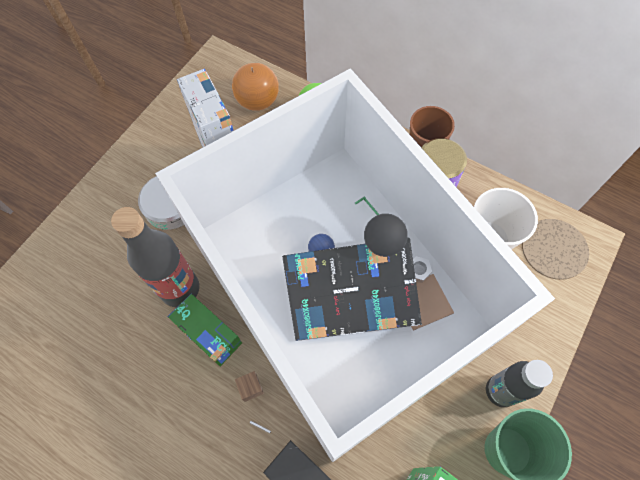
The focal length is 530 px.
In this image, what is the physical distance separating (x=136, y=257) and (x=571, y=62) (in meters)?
0.86

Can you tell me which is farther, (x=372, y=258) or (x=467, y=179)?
(x=467, y=179)

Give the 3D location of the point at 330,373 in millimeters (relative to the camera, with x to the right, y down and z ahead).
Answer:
(14, 184, 728)

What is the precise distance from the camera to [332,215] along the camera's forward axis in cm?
82.7

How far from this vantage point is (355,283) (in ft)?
2.38

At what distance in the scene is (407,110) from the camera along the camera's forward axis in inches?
54.19

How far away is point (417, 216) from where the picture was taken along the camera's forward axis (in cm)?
76.7

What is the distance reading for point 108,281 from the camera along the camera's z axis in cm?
78.9

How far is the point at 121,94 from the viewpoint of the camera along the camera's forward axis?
2.02 metres

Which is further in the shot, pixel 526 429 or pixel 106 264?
pixel 106 264

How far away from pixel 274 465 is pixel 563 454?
0.34 metres

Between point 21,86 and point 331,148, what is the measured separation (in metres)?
1.72

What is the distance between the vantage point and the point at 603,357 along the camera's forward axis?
159.5cm

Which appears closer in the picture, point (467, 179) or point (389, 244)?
point (389, 244)

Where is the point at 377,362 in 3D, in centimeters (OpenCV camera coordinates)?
(8.0, 17.0, 73.4)

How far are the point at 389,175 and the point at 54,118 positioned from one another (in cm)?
166.1

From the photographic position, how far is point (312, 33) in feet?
4.37
